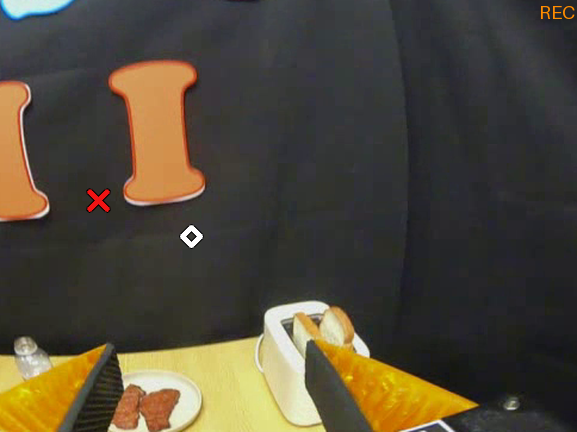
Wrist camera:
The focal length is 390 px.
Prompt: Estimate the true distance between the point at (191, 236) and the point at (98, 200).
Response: ~202 millimeters

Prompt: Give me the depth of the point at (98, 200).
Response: ~659 millimeters

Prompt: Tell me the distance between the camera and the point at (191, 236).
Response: ~741 millimeters

